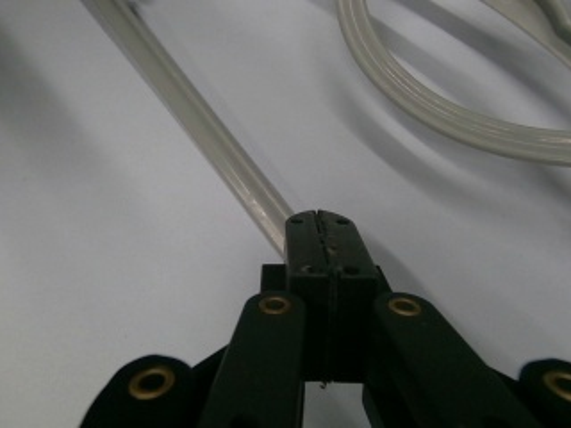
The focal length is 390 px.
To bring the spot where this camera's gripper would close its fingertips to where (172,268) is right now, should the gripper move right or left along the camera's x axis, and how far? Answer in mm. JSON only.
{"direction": "left", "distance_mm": 43}

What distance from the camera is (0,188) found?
0.140 metres

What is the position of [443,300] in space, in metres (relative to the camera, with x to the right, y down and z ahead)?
(0.047, 0.026, 0.116)

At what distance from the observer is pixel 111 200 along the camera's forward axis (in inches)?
5.32

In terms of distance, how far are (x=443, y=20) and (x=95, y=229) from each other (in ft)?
0.518

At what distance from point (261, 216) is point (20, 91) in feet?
0.408

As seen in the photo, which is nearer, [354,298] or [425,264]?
[354,298]

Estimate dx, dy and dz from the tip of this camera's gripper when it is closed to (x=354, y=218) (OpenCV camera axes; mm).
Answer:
(16, -5, 15)

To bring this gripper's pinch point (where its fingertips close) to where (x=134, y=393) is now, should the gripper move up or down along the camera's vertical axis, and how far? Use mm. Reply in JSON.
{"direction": "down", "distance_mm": 19}

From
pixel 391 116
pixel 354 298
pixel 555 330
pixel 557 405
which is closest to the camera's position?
pixel 557 405

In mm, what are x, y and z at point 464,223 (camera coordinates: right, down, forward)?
(57, 3, 124)

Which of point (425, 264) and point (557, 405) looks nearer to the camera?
point (557, 405)

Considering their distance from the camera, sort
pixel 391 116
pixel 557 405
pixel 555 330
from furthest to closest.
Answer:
pixel 391 116 > pixel 555 330 > pixel 557 405

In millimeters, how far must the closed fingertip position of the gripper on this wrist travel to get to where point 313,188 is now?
25

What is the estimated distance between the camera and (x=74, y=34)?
0.561 feet

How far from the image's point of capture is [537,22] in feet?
0.475

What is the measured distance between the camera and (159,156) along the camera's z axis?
0.142 meters

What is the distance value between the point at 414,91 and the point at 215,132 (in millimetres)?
71

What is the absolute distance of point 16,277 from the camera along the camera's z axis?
0.126 metres

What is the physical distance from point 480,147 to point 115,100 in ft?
0.443

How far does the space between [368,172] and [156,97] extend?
3.48 inches

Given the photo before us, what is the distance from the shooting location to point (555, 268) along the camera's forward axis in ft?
0.384

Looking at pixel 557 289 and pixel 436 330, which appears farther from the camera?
pixel 557 289

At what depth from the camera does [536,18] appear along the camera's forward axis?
14.5cm

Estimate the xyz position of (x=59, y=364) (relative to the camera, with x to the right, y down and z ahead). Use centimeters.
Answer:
(-6.7, 4.5, 11.3)

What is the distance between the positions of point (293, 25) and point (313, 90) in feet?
0.118

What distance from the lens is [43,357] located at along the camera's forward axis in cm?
11.5
